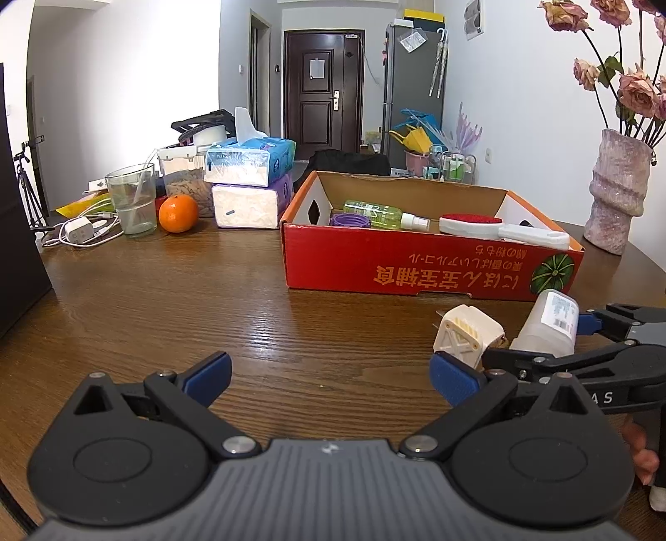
3D dist point (585, 199) to point (81, 343): 1319 mm
the white plastic container located at (550, 325) depth (from camera): 167 mm
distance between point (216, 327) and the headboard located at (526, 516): Not in frame
the green spray bottle distance from viewpoint: 437 mm
distance camera to the cream plug adapter located at (466, 335): 200 mm
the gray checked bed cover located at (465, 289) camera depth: Not found
